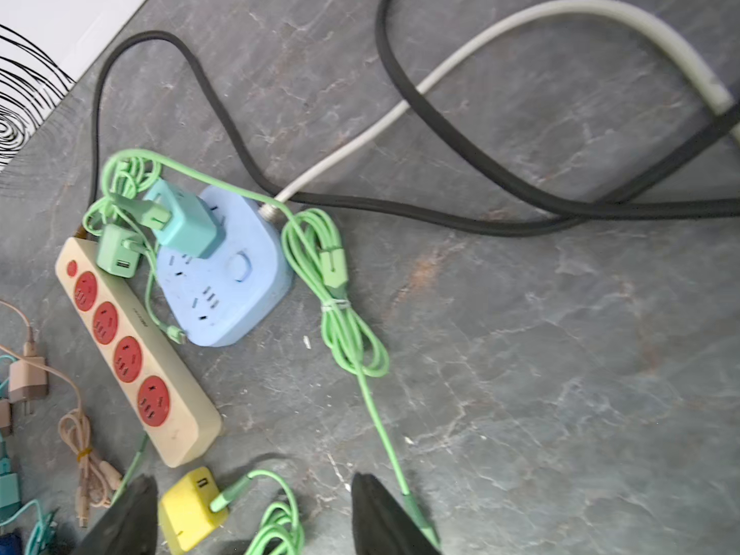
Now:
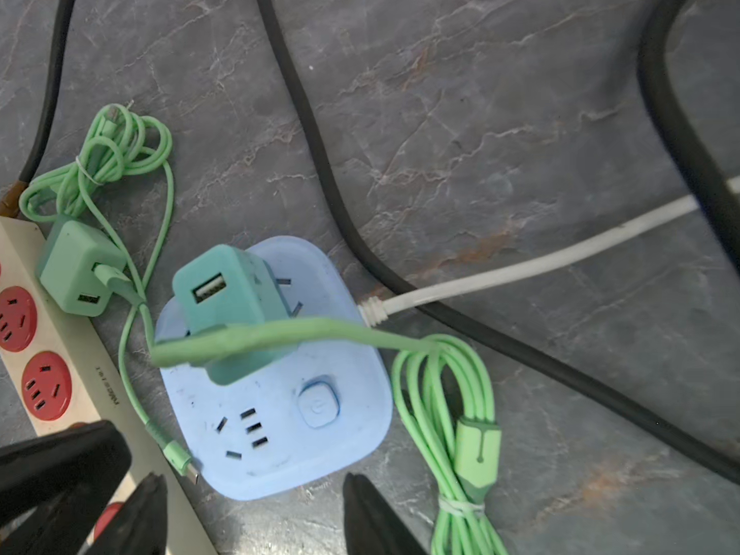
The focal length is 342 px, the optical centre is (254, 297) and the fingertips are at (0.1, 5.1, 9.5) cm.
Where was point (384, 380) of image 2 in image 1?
[270, 240]
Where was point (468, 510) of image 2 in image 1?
[333, 304]
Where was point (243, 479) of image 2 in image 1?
[209, 329]
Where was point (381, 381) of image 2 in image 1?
[269, 241]
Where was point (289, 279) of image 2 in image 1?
[216, 206]
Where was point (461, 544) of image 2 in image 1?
[335, 329]
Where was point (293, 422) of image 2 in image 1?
[228, 283]
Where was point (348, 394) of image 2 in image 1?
[254, 255]
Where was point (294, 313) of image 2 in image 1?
[220, 223]
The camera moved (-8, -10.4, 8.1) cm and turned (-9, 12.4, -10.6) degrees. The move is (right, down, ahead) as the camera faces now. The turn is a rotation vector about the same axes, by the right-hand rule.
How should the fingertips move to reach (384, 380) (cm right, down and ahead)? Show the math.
Match in image 1: (270, 240)
Lens distortion: small
With the camera's turn undone = (270, 240) rotated by (9, -12.4, 10.6) degrees = (211, 179)
Parallax in y = 179 - 380 = -201 px
Pixels from centre = 179 - 297 = -118 px
Depth = (focal length * move down - pixels from centre * move ahead) / parallax = (342 * (-10.4) - (-118) * 8.1) / (-201) = (-3556.8 - (-955.8)) / (-201) = -2601 / (-201) = 12.9 cm
Right of the camera ~ 4.9 cm
Down from the camera ~ 2.9 cm
From the fingertips = (right, down, depth) - fingertips = (4.9, 2.9, 12.9) - (0.1, 5.1, 9.5) = (4.8, -2.2, 3.4) cm
Would closing now pinch that exact spot? no
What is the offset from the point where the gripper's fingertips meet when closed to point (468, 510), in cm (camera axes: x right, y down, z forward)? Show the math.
Match in image 1: (333, 304)
Lens distortion: small
With the camera's turn undone = (333, 304) rotated by (9, -12.4, 10.6) degrees = (261, 258)
Parallax in y = 258 - 510 = -252 px
Pixels from centre = 258 - 297 = -39 px
Depth = (focal length * move down - pixels from centre * move ahead) / parallax = (342 * (-10.4) - (-39) * 8.1) / (-252) = (-3556.8 - (-315.9)) / (-252) = -3240.9 / (-252) = 12.9 cm
Right of the camera ~ 8.1 cm
Down from the camera ~ 7.5 cm
From the fingertips = (right, down, depth) - fingertips = (8.1, 7.5, 12.9) - (0.1, 5.1, 9.5) = (8.0, 2.4, 3.4) cm
Would closing now pinch that exact spot? no
